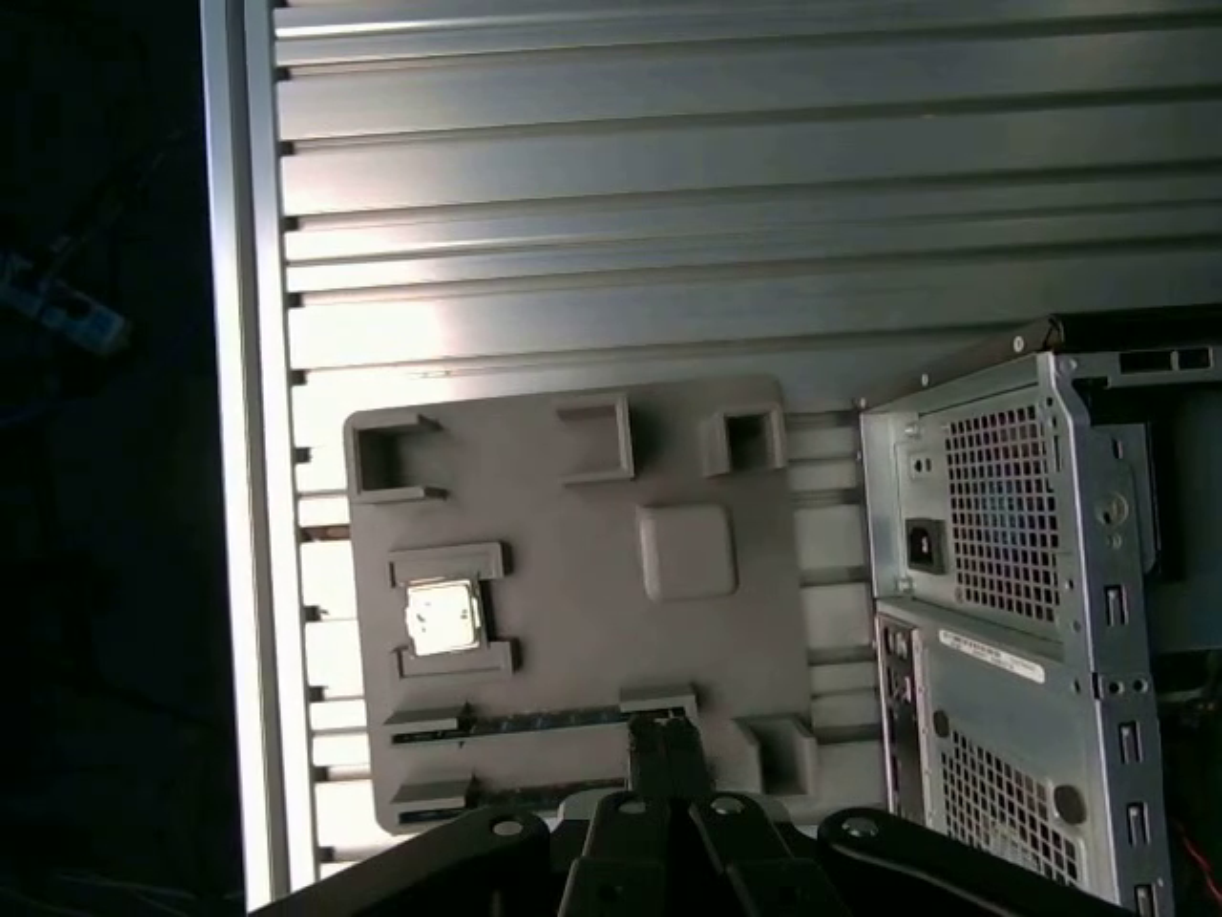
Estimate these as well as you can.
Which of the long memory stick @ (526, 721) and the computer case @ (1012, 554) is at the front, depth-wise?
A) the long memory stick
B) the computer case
B
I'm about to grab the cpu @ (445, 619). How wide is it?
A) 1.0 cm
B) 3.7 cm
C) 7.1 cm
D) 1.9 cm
B
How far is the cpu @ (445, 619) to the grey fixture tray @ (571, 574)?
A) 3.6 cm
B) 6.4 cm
B
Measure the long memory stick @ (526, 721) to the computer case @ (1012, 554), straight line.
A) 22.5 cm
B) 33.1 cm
A
